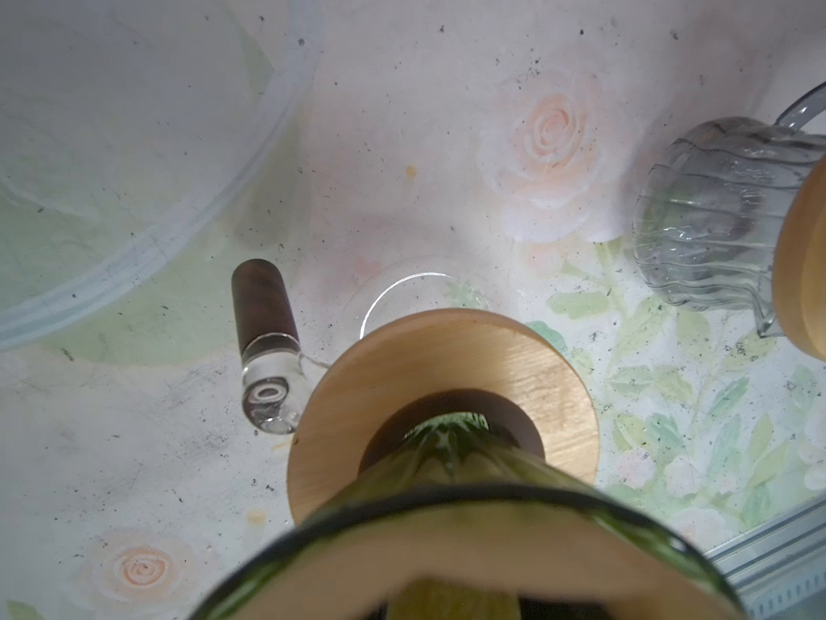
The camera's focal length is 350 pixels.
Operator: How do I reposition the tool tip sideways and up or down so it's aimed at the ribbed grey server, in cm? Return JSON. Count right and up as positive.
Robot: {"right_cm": 13.4, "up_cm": 4.3}
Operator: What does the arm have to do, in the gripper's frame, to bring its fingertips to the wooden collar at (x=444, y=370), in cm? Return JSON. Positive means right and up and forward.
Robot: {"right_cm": -0.2, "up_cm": 2.5, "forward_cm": 2.1}
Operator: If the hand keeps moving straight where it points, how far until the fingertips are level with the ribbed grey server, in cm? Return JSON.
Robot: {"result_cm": 11.4}
